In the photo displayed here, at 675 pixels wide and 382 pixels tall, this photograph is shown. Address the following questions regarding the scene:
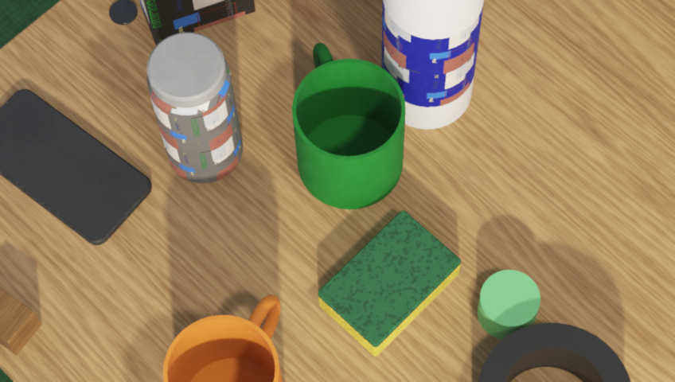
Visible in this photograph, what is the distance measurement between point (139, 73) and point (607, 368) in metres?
0.463

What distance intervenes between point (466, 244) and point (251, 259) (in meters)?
0.173

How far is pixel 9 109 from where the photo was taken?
1267 mm

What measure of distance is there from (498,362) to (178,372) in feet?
0.778

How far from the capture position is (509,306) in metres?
1.161

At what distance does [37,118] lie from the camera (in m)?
1.263

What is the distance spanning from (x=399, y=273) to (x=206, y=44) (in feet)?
0.758

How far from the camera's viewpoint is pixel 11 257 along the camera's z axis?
1222 mm

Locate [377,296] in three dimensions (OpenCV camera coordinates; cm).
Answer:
(3.1, 8.1, 117.2)

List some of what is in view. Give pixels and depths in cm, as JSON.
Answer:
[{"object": "jar", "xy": [195, 107], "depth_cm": 112.5}, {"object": "mug", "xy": [349, 126], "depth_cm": 125.9}]

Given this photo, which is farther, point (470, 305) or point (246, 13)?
point (246, 13)

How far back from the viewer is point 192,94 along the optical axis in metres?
1.111

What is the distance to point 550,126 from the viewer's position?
1.260 m

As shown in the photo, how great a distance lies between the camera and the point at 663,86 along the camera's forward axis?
1273 mm

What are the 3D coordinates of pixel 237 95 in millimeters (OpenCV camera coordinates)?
(-84, -80, 1278)

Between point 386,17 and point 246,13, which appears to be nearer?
point 386,17

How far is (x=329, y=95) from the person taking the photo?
1.225m

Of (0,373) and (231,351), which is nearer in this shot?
(231,351)
